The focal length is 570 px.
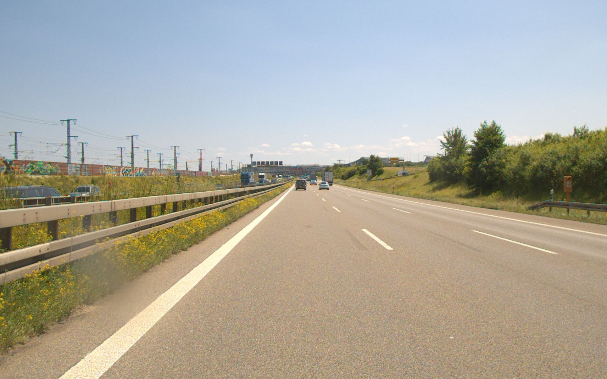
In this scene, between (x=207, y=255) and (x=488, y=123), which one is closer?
(x=207, y=255)

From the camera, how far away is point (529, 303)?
7349 millimetres

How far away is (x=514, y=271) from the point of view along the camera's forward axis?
32.8 feet

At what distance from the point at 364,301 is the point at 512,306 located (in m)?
1.86

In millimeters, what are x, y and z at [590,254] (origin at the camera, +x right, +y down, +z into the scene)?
(6354, 1373, 12571)

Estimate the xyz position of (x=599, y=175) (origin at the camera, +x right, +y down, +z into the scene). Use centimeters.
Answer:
(2146, -99, 4106)

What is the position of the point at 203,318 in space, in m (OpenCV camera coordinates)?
(-1.10, 1.36, 6.36)

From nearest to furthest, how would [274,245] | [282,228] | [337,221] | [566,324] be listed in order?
[566,324]
[274,245]
[282,228]
[337,221]

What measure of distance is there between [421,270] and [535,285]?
2076 mm

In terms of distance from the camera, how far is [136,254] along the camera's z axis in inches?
364

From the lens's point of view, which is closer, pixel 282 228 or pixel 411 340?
pixel 411 340

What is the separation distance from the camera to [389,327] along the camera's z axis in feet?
20.1

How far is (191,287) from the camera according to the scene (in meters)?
8.30

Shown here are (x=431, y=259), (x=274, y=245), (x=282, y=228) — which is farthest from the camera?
(x=282, y=228)

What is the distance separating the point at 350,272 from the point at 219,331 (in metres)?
4.19

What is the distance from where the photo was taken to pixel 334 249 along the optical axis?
42.8ft

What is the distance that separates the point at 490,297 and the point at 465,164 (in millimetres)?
67003

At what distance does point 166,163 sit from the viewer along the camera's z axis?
64.0 feet

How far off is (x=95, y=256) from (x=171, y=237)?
3223mm

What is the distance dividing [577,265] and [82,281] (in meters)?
8.76

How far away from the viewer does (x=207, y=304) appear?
7176 millimetres

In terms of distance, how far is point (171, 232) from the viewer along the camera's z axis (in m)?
11.8

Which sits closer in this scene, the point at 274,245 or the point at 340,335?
the point at 340,335
